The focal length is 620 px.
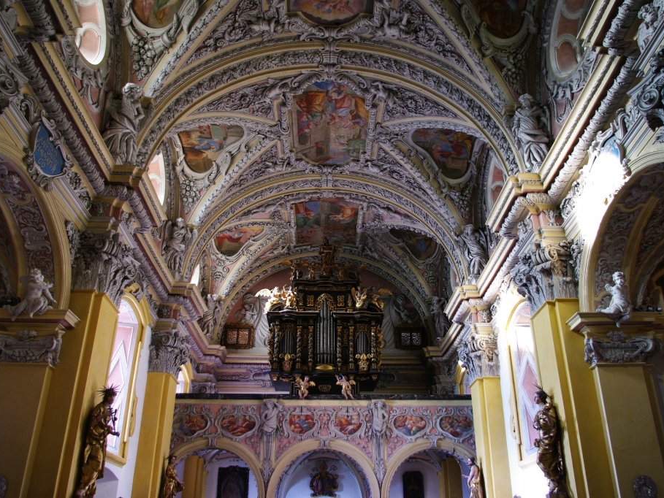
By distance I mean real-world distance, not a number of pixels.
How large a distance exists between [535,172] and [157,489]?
32.6 ft

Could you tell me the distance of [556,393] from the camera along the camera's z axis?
9353 mm

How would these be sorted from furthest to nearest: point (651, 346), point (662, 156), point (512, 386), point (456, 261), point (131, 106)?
point (456, 261)
point (512, 386)
point (131, 106)
point (651, 346)
point (662, 156)

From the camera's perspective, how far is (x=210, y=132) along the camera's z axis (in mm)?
14641

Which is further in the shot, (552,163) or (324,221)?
(324,221)

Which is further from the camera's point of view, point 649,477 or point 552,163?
point 552,163

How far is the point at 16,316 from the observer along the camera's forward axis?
908 cm

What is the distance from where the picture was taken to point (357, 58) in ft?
41.8

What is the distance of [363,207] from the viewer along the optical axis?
1797cm

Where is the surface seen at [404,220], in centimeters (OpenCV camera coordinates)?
(207, -83, 1768)

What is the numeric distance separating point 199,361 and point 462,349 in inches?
316

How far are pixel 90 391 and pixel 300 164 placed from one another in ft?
28.4

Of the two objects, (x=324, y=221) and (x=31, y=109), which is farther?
(x=324, y=221)

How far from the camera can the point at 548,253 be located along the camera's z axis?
392 inches

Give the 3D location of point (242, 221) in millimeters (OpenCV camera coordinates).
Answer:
(-2563, -782, 17722)

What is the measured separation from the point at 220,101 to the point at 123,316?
4879 millimetres

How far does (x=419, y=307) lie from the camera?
20996mm

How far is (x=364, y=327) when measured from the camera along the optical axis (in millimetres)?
18704

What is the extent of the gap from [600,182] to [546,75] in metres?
2.94

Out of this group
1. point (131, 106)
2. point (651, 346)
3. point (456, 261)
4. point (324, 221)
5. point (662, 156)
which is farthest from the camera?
point (324, 221)

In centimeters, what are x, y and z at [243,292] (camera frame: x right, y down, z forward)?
(-305, 150, 2142)

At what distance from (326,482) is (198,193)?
30.5 ft

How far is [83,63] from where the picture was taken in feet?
31.9
